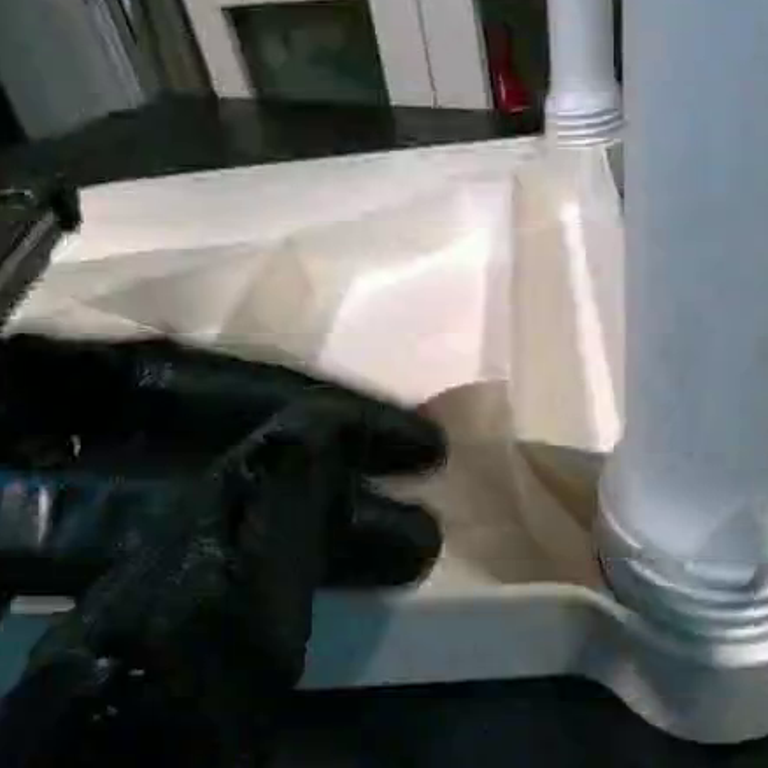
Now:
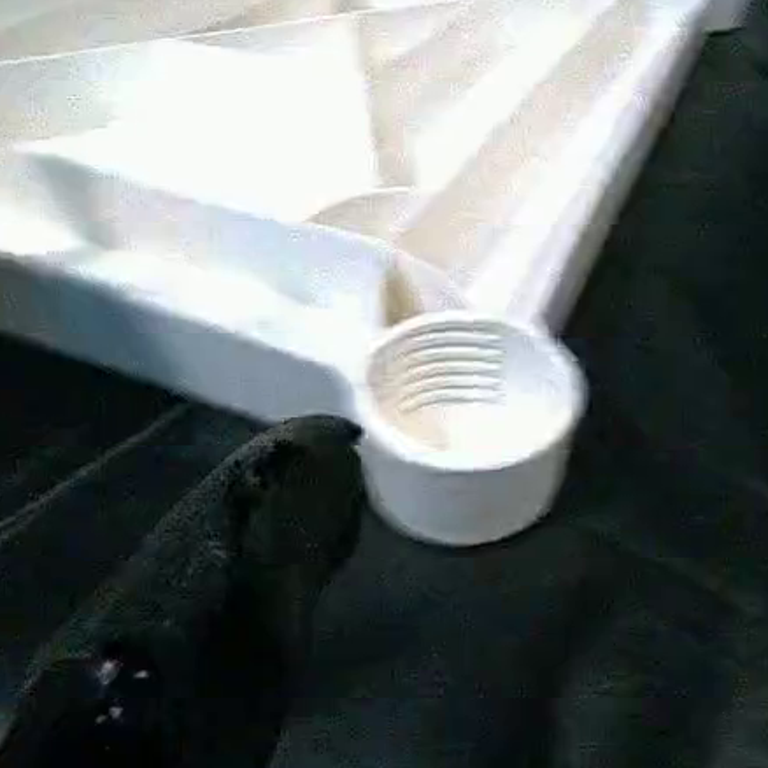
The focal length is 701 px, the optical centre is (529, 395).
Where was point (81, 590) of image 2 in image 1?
out of view
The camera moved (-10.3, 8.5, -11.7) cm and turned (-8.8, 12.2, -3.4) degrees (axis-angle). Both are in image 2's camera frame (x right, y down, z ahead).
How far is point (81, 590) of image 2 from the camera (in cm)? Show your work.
Same point in image 1: out of view, so can't triangulate
Depth by eye ~ 18.8 cm
